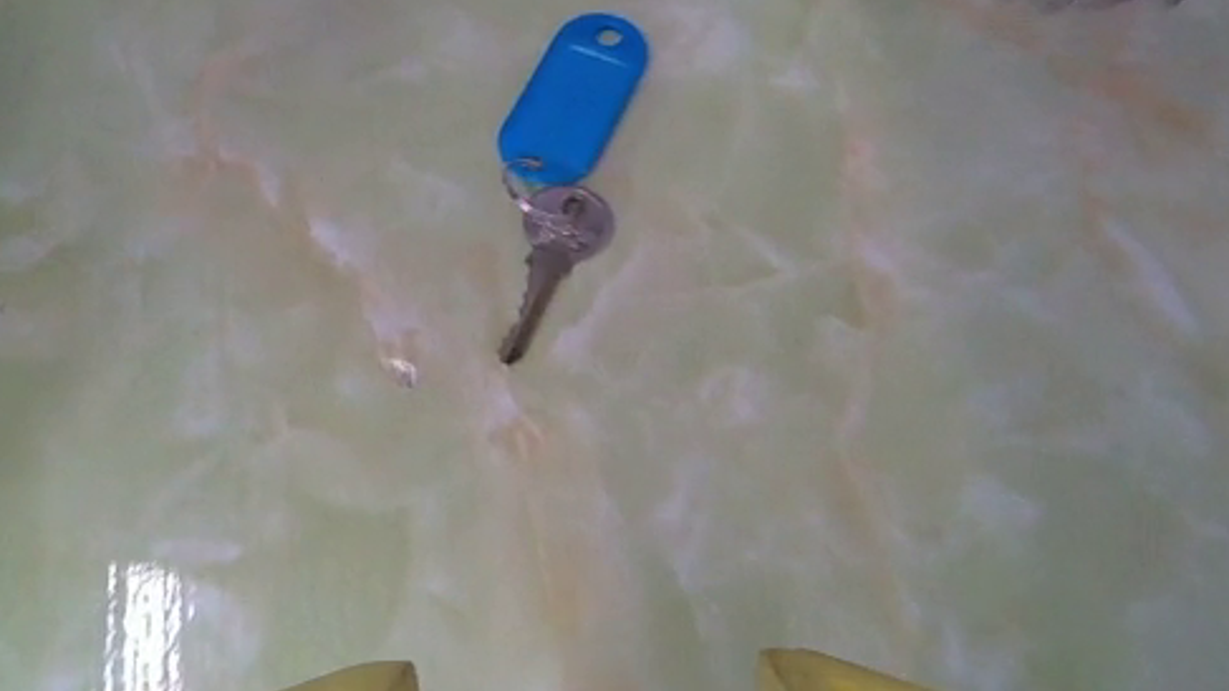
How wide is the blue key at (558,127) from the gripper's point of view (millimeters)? Approximately 22 mm.
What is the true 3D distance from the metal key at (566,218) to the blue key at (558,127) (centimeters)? 2.1 cm or so.
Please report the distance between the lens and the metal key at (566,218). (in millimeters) 207 mm, roughly.
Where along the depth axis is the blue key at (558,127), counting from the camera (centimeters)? I'd say 21.3 cm.
